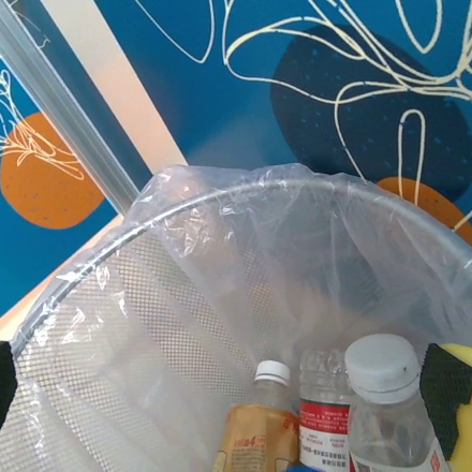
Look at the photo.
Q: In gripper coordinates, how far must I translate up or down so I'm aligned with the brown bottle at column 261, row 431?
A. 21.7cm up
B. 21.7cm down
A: B
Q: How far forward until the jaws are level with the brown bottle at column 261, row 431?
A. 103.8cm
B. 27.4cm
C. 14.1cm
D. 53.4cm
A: C
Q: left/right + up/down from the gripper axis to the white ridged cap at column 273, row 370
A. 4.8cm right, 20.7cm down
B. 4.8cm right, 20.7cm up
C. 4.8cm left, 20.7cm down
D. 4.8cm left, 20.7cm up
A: A
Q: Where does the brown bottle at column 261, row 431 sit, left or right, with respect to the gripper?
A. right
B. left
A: A
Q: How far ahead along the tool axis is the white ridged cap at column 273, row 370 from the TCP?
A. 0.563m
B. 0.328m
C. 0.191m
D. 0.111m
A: C
